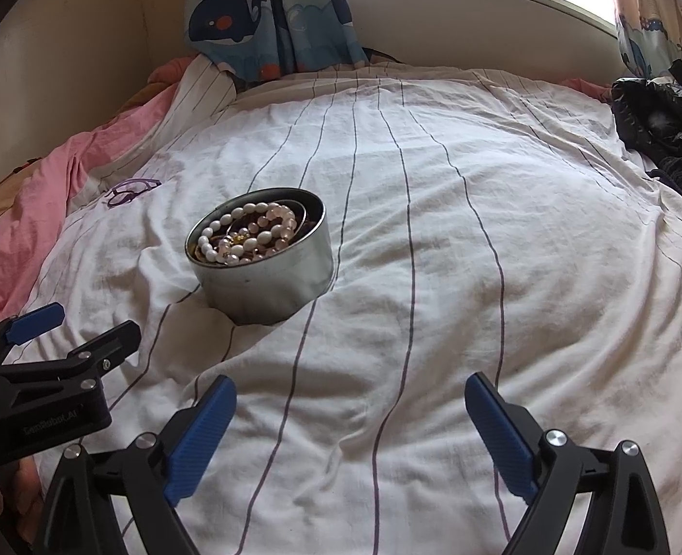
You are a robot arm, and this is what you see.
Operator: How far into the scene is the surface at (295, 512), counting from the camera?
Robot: 3.8 in
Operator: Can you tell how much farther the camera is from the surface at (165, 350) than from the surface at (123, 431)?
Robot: 1.6 in
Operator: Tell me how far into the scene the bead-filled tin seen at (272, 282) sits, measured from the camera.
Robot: 6.5 in
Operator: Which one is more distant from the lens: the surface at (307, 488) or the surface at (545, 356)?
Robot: The surface at (545, 356)
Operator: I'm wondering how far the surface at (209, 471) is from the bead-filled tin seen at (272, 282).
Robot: 4.3 in
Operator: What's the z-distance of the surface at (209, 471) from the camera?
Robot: 4.4 in
